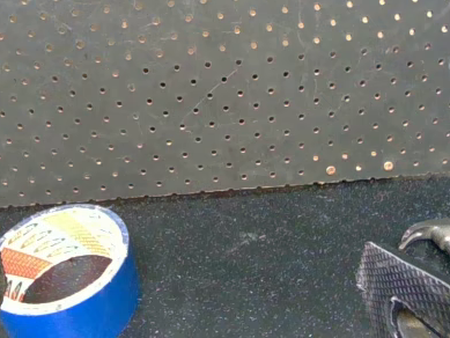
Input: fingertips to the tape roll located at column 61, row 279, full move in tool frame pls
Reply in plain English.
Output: Move 9.2 centimetres left, 15.7 centimetres down and 12.2 centimetres forward.
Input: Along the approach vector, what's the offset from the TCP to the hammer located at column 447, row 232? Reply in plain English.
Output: Close to 13.4 centimetres.
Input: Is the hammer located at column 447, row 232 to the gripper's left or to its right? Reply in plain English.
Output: Right, I think.
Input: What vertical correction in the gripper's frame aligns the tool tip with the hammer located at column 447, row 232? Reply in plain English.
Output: The up/down offset of the hammer located at column 447, row 232 from the tool axis, in the tool frame, is 11.6 centimetres down.
